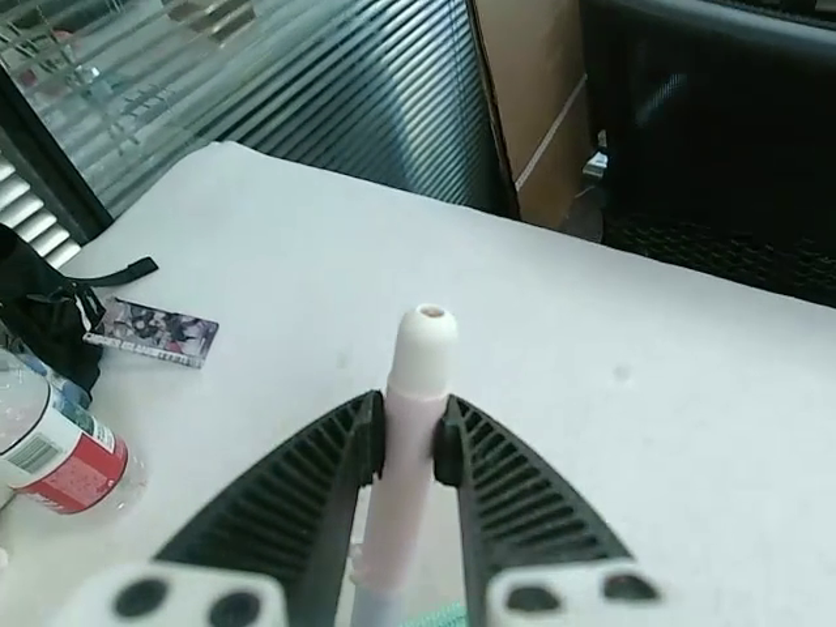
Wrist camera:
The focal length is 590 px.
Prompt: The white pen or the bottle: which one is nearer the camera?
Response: The white pen.

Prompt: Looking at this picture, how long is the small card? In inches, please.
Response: 3.6 in.

